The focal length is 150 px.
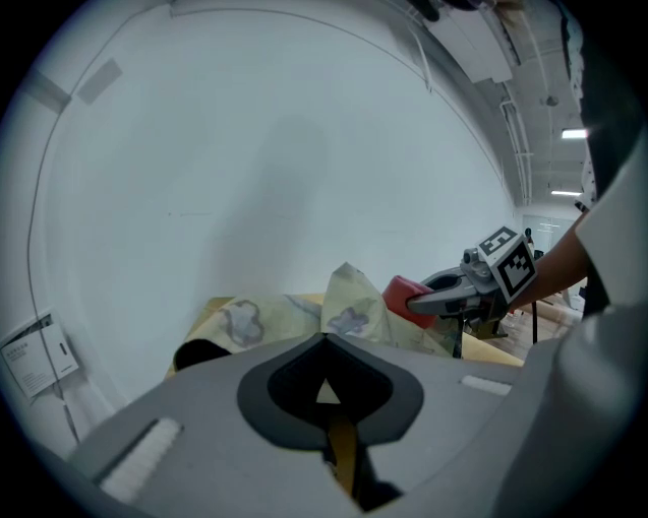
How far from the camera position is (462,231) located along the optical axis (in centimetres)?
88.5

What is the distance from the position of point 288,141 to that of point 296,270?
0.42 meters

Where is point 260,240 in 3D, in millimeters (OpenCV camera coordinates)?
(-188, -56, 437)

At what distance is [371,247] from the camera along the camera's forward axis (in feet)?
1.93

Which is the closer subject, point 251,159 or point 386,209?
point 251,159

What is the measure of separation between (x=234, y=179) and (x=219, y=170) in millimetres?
55

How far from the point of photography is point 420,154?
61.5cm

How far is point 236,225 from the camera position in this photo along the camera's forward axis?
0.40 metres

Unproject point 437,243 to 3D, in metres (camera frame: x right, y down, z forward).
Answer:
(0.658, -0.090, 0.766)

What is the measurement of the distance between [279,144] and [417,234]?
0.70 meters

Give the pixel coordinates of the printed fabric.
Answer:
(348, 293)

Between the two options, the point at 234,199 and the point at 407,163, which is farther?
the point at 407,163

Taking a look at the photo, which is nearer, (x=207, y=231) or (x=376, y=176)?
(x=207, y=231)

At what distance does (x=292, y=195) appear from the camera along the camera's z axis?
0.45m

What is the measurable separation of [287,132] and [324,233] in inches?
13.95

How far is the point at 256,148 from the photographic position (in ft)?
1.24

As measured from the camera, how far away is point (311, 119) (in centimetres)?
41.5

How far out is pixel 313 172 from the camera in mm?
456
